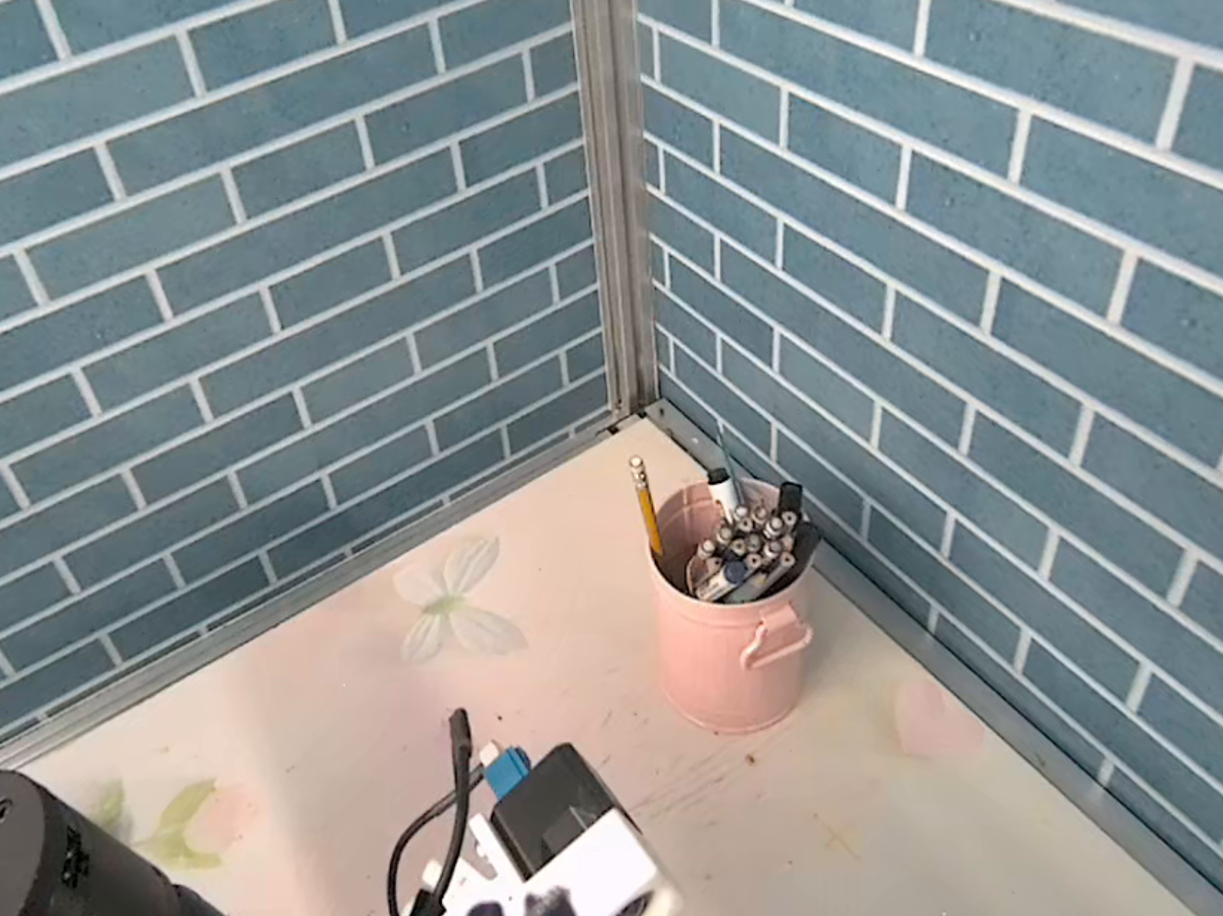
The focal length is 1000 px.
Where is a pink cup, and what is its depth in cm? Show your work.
Pixel: (725, 644)
Endpoints: (657, 610), (794, 607)
Size in pixels = sqrt((794 - 657)^2 + (610 - 607)^2) = 137 px
Actual size ≈ 7.4 cm
Distance = focal length * actual size / size in pixels = 1000 * 7.4 / 137 = 54.0 cm
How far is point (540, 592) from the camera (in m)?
0.71
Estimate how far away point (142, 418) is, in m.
0.67
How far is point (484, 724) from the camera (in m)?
0.64
